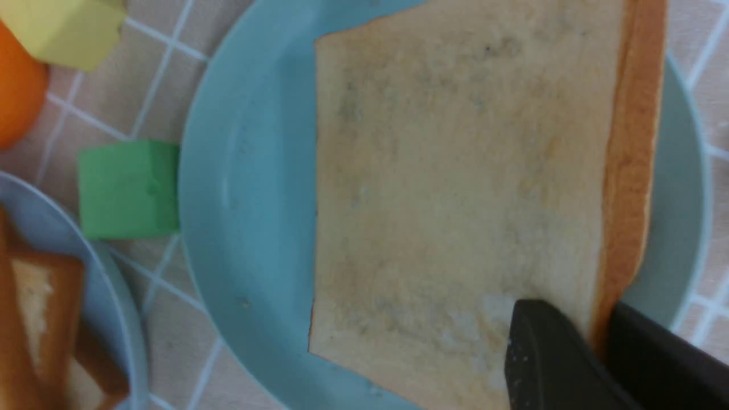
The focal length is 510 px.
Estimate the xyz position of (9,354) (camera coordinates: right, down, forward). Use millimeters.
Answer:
(-140, 56, 202)

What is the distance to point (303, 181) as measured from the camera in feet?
0.72

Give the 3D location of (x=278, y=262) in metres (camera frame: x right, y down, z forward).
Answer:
(-0.038, 0.022, 0.219)

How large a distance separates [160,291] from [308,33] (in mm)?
133

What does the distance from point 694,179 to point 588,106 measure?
0.09 m

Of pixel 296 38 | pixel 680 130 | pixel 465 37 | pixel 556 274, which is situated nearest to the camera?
pixel 556 274

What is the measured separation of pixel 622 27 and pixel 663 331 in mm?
55

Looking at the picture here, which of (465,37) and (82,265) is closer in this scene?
(465,37)

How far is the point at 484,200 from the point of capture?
12.5 cm

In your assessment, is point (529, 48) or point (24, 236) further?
point (24, 236)

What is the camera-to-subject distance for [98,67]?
256 mm

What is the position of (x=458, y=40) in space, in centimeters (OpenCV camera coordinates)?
(2.3, -4.4, 13.3)

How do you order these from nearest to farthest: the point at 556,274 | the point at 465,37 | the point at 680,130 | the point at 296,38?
the point at 556,274, the point at 465,37, the point at 680,130, the point at 296,38

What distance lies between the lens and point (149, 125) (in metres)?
0.25

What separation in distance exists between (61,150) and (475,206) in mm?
225

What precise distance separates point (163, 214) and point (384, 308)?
11.0 cm

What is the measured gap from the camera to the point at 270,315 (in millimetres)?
216

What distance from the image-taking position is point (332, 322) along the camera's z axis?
16.8 cm

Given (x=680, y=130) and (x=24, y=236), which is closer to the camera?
(x=680, y=130)

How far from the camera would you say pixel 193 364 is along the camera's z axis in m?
0.23

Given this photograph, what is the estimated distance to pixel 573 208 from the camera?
0.342 ft

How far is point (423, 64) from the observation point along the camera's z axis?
0.462ft
